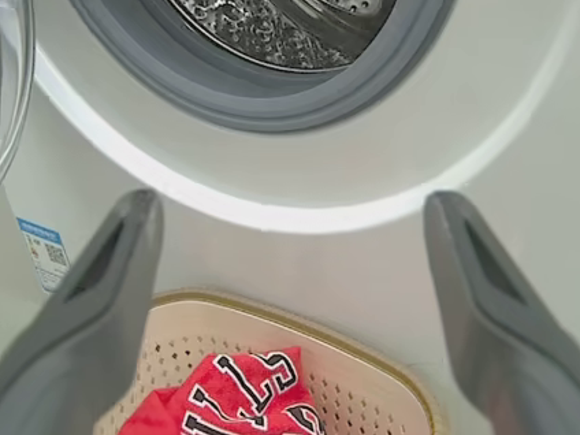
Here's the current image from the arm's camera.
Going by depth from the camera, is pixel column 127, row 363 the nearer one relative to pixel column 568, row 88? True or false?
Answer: True
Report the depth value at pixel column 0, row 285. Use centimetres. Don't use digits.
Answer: Eighty-two centimetres
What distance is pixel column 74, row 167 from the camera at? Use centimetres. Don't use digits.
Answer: Fifty-seven centimetres
